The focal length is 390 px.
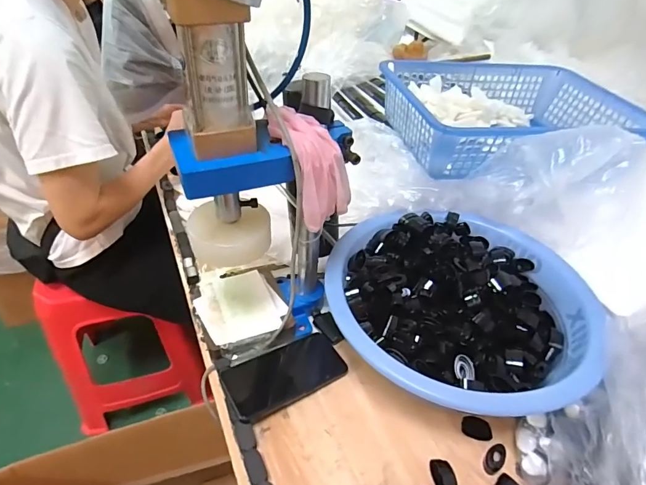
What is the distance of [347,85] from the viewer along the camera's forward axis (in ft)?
3.422

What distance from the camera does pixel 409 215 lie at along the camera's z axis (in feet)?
2.104

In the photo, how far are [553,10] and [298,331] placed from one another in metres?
0.950

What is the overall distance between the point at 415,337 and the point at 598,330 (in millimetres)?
213

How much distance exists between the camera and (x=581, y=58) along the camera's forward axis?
994 millimetres

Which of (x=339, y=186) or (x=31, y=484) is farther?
(x=31, y=484)

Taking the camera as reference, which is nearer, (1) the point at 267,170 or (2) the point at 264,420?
(1) the point at 267,170

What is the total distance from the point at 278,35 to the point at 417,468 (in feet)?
4.437

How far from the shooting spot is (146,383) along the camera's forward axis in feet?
3.539

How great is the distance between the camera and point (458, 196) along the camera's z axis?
0.656 m

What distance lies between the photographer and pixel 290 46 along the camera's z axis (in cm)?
135.5

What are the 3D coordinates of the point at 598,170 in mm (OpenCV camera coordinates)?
(366, -95, 547)

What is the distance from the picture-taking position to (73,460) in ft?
2.471

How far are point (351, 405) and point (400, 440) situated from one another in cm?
7.1

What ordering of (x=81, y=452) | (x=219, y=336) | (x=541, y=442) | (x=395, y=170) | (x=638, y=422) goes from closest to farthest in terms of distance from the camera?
(x=638, y=422), (x=541, y=442), (x=219, y=336), (x=395, y=170), (x=81, y=452)

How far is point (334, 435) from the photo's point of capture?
18.78 inches

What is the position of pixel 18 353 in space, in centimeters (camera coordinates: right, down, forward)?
(-114.7, 41.9, 141.8)

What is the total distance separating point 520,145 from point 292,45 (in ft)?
3.370

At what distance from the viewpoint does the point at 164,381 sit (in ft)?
3.585

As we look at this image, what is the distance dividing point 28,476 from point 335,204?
790mm

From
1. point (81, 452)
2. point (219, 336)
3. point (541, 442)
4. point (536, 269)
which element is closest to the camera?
point (541, 442)

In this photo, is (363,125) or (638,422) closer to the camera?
(638,422)

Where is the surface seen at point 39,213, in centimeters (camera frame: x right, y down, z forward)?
(-54.1, -5.6, 72.5)
